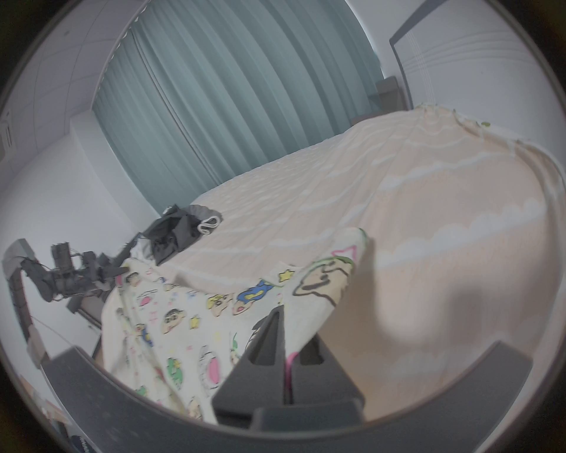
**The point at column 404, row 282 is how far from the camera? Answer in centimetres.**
8.4cm

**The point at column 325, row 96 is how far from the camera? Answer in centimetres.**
91.4cm

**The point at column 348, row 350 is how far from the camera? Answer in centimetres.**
8.7cm

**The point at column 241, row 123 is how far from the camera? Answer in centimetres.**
113.2cm

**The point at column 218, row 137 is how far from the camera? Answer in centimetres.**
124.9cm

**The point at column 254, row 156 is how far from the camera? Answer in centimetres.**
132.8cm

